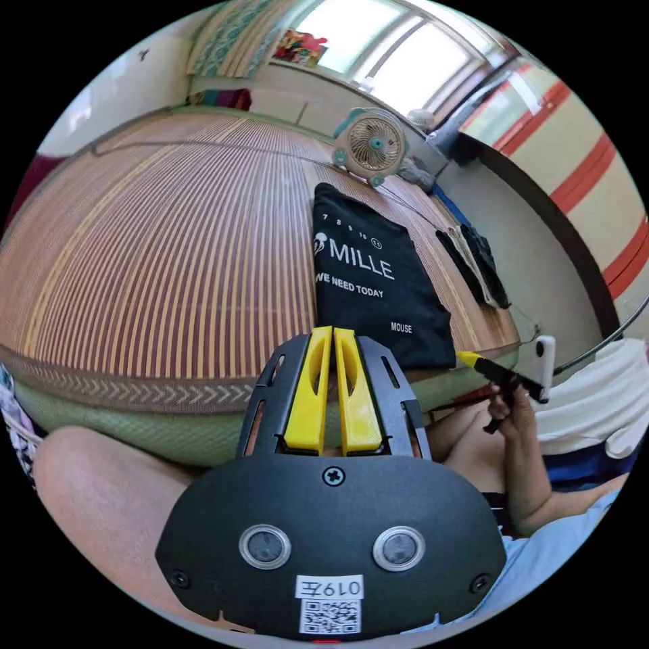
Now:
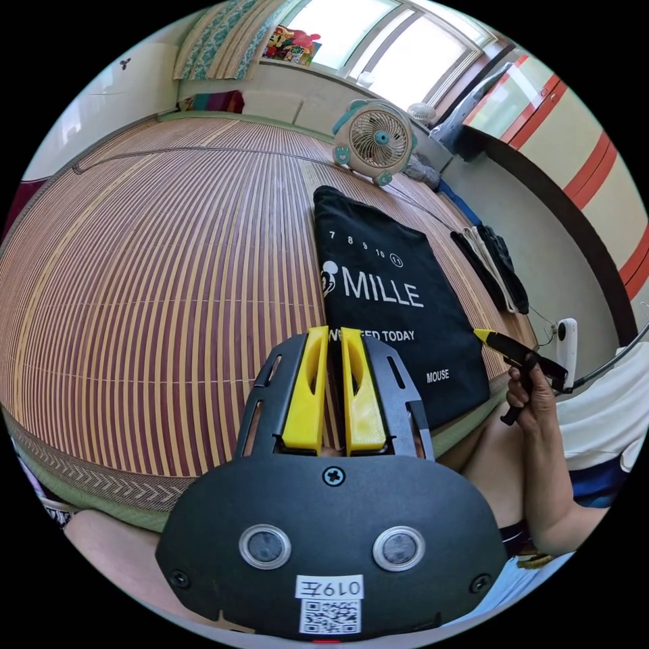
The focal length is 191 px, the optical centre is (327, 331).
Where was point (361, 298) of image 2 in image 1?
[345, 265]
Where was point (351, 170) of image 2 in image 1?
[347, 171]
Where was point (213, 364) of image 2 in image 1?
[235, 293]
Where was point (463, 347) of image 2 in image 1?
[432, 316]
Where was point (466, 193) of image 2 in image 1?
[458, 197]
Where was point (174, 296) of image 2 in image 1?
[207, 249]
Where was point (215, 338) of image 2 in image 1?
[238, 278]
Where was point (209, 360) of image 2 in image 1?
[232, 291]
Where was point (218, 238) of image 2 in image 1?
[240, 215]
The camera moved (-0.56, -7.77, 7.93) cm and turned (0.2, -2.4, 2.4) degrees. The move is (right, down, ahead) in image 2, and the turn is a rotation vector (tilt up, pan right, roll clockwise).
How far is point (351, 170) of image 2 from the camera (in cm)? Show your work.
In image 1: (347, 171)
Lens distortion: too large to triangulate
Estimated depth ≈ 65.1 cm
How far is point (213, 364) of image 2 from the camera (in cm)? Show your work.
In image 1: (235, 293)
Lens distortion: too large to triangulate
Estimated depth ≈ 16.8 cm
